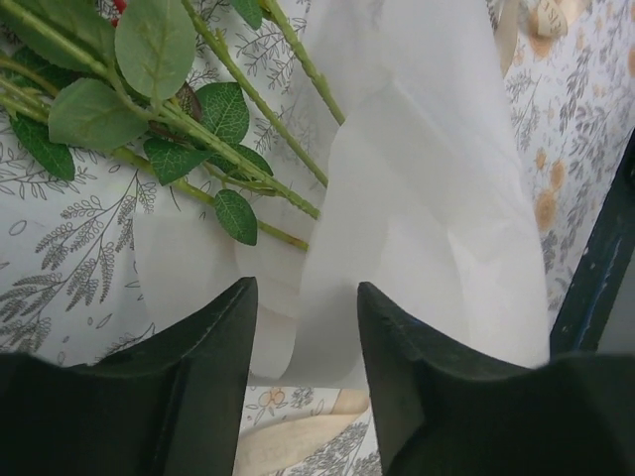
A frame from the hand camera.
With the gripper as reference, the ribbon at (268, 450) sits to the left.
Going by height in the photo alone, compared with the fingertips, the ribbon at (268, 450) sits lower.
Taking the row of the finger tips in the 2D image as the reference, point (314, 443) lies below it.
